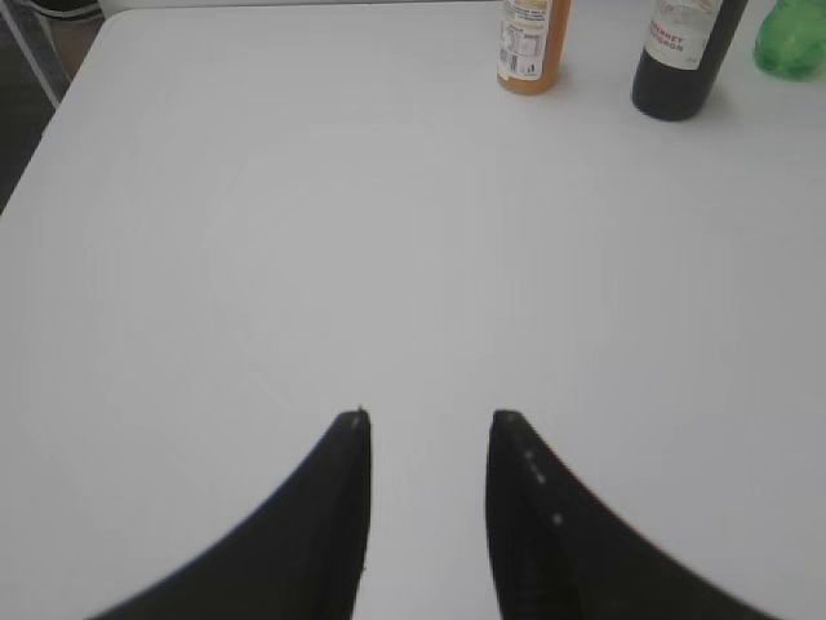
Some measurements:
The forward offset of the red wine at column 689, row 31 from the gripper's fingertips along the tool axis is 38.6 centimetres.
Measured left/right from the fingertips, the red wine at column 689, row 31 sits 18.8 centimetres to the right.
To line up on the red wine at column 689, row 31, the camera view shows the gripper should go up.
